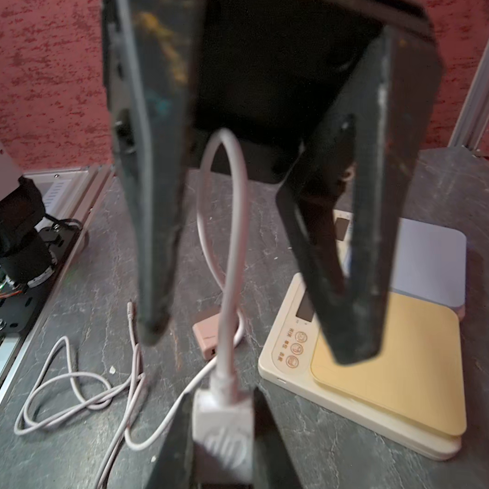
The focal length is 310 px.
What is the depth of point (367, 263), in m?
0.074
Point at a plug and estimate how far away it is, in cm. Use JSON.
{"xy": [223, 431], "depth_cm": 7.2}
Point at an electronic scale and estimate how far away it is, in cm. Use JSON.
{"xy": [399, 392], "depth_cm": 27.3}
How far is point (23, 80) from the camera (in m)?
0.607
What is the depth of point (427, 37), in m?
0.088
